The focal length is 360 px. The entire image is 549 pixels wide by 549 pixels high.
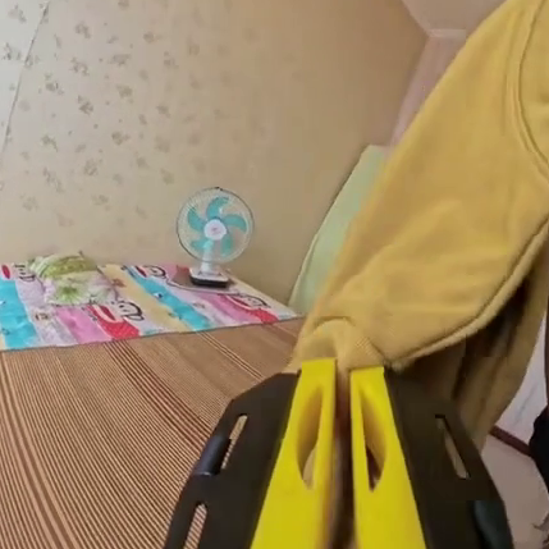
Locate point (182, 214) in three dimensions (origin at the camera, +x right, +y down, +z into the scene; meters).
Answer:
(-0.488, -0.327, 1.939)

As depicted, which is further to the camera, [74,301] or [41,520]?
[74,301]

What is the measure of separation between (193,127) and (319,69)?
1027 mm

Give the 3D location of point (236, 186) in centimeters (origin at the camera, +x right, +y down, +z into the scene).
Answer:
(-25.0, -56.2, 233.4)

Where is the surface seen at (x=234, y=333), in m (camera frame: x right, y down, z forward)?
(-0.161, 0.230, 1.453)

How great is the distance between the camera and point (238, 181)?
2331 mm

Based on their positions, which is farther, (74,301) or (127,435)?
(74,301)

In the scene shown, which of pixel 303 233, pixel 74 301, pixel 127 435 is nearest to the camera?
pixel 127 435

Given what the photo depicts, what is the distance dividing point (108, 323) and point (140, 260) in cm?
80.7

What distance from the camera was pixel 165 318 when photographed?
1.472 meters

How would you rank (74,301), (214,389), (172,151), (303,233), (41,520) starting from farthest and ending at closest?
(303,233) > (172,151) > (74,301) > (214,389) > (41,520)

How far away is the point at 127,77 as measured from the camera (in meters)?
1.695

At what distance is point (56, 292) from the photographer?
1401mm

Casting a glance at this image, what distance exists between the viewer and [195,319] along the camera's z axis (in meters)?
1.527

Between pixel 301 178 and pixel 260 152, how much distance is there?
0.416m

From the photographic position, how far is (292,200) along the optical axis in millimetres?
2670

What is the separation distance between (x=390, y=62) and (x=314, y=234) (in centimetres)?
165.7

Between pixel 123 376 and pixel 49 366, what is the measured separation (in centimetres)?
22.3

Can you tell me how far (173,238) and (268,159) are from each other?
0.808m

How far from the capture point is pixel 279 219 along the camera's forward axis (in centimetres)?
263.8

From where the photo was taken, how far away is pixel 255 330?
1.531m

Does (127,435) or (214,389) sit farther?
(214,389)

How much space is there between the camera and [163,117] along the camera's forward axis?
74.62 inches
